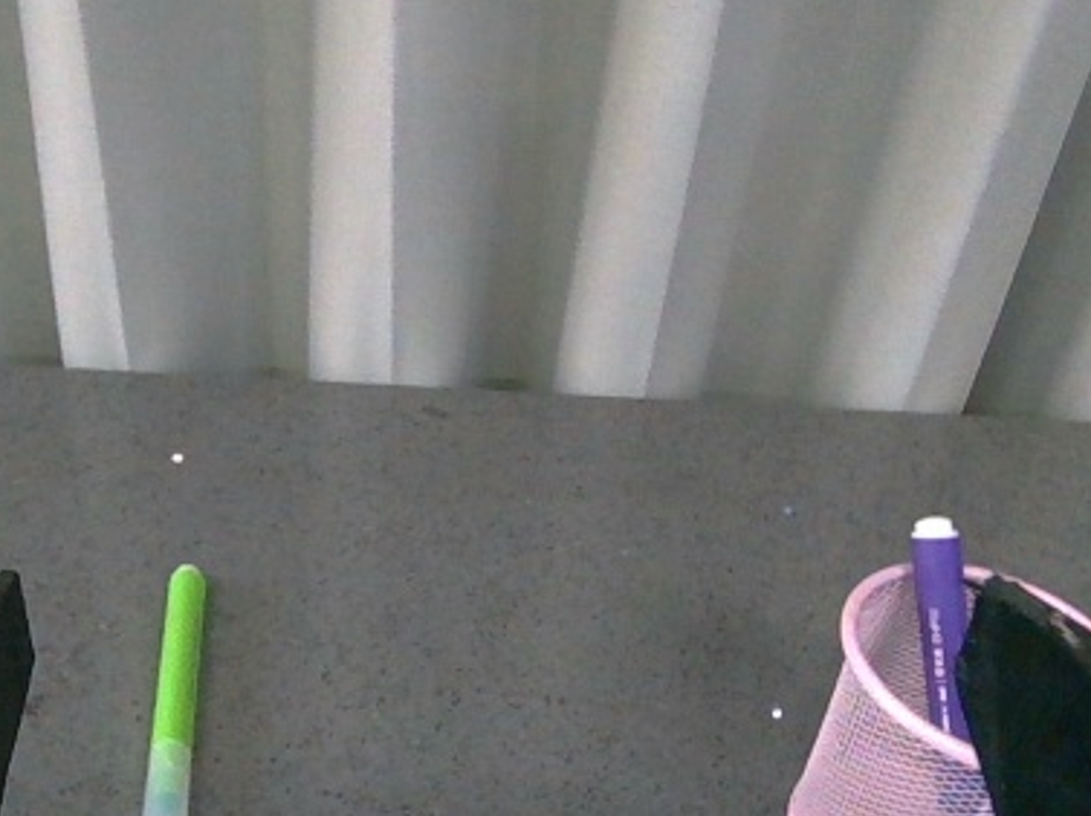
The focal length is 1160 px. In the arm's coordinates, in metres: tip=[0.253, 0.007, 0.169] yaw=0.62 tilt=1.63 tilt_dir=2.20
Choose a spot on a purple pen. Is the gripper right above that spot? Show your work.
Purple pen: pixel (936, 536)
Spot straight below the gripper: below the image
Error right in the image: about 0.178 m
Error up in the image: about 0.233 m
Image right, in the arm's axes = (cos(yaw), sin(yaw)) = (cos(0.62), sin(0.62)) = (0.814, 0.581)
Image up, in the arm's axes = (-sin(yaw), cos(yaw)) = (-0.581, 0.814)
Move = error right * image right + error up * image up = 0.178 * (0.814, 0.581) + 0.233 * (-0.581, 0.814) = (0.010, 0.293) m
New position = tip + move = (0.253, 0.007) + (0.010, 0.293) = (0.263, 0.300) m
Length of the move = sqrt(0.010^2 + 0.293^2) = 0.293 m
Lined up (within 0.02 m)? 0.293 >= 0.02, so no
